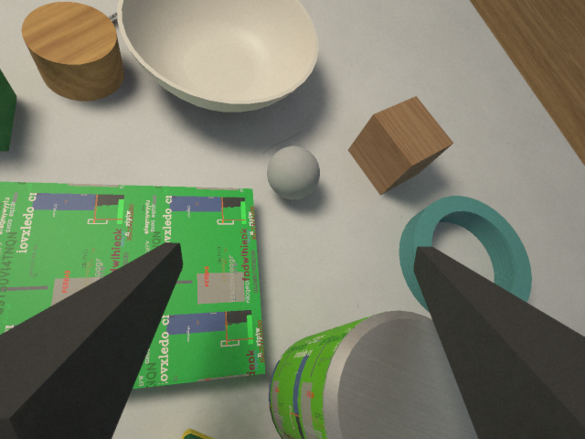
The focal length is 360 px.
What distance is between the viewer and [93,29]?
0.257 meters

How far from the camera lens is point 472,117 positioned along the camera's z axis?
1.254 feet

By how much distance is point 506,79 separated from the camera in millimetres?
424

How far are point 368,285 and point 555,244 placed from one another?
0.664ft

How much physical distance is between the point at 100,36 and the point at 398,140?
0.745 feet

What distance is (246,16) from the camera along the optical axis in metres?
0.328

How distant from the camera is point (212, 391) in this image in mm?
222

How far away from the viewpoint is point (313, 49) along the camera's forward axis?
294 mm

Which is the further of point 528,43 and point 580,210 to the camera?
point 528,43

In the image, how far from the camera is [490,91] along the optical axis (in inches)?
16.04

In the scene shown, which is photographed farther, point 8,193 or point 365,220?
point 365,220

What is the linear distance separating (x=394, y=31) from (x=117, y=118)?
1.004 feet

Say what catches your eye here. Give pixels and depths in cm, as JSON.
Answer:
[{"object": "ball", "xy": [293, 172], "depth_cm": 25.4}, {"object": "can", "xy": [369, 383], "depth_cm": 13.9}, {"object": "cylinder", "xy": [74, 50], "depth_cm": 24.7}, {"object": "bowl", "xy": [222, 48], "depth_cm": 32.4}, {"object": "block", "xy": [398, 144], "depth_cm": 27.3}, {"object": "book", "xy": [119, 230], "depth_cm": 22.8}]

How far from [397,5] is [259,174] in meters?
0.292

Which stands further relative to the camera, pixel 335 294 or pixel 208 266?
pixel 335 294

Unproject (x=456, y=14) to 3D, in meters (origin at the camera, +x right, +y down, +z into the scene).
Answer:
(0.202, -0.252, 0.449)

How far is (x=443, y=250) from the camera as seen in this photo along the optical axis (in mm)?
308

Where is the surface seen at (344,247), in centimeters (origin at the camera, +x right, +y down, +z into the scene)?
(4.0, 2.2, 28.4)
